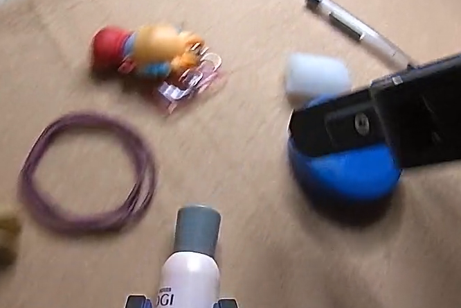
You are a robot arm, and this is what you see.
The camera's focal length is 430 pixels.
1. Give your best guess for how wide the grey cap is. Answer in millimetres.
14
2. Let me know the depth of the grey cap. Answer in millimetres.
134
